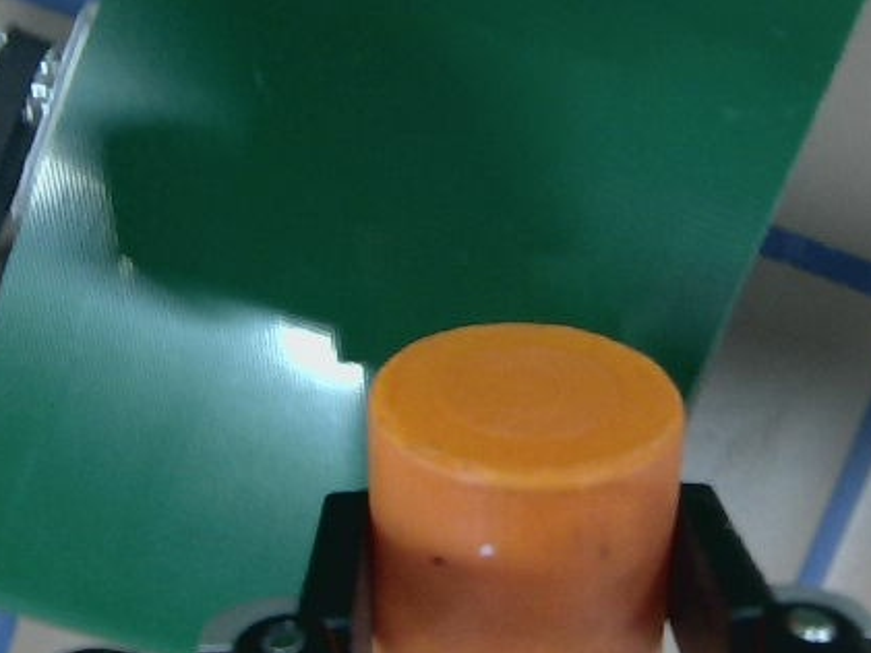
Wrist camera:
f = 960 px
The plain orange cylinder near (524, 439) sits 38 mm from the gripper's fingertips.
